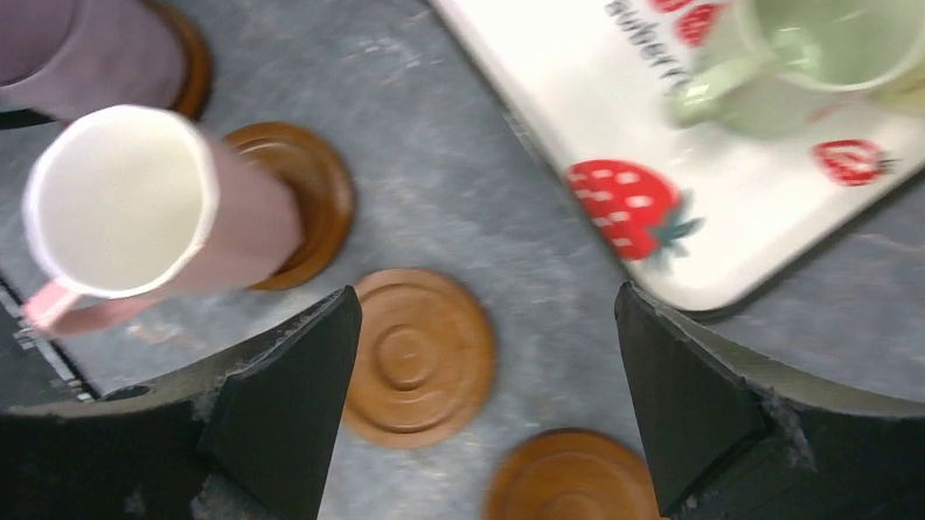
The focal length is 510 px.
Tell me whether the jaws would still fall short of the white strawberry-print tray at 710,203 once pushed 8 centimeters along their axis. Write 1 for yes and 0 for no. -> 1
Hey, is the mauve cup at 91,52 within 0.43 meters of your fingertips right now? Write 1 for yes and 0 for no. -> 1
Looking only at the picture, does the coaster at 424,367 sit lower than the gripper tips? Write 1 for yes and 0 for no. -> 1
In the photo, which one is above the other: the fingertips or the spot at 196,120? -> the spot at 196,120
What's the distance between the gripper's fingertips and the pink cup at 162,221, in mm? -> 198
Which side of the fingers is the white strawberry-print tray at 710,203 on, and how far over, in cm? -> right: 13.6
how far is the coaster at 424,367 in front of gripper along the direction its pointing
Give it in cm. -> 5.4
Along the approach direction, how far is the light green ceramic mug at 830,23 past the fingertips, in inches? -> 7.3
